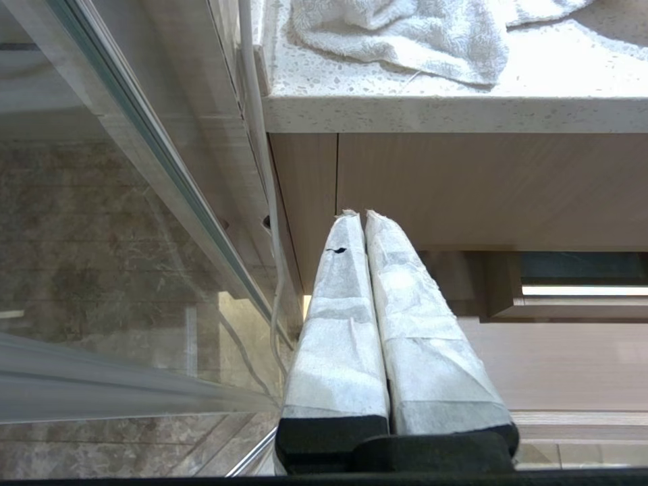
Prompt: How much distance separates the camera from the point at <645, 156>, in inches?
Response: Around 15.2 inches.

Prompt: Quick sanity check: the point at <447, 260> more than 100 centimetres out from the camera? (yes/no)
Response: no

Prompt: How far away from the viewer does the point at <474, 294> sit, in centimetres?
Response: That's 82.5 centimetres.

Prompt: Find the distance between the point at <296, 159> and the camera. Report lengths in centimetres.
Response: Maybe 40.3 centimetres.

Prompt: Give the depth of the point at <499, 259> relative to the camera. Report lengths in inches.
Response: Somewhere near 30.0 inches.

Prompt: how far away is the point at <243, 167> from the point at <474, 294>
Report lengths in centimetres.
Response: About 63.1 centimetres, straight-line.

